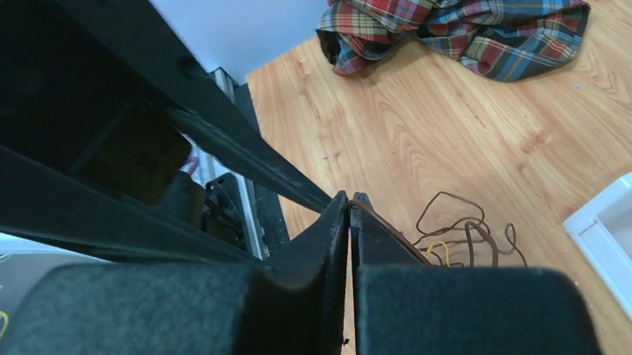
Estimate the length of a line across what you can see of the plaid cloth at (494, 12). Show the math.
Real span ~ 29.8 cm
Edges: (325, 12), (588, 12)
Span in pixels = 588 - 325 = 263 px
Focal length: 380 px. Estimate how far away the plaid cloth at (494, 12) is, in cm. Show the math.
Depth = focal length * real span / span in pixels = 380 * 29.8 / 263 = 43.1 cm
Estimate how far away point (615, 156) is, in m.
0.354
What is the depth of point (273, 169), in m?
0.147
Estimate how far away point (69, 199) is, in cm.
10.8
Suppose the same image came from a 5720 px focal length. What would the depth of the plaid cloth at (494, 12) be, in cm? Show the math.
Depth = focal length * real span / span in pixels = 5720 * 29.8 / 263 = 648.1 cm
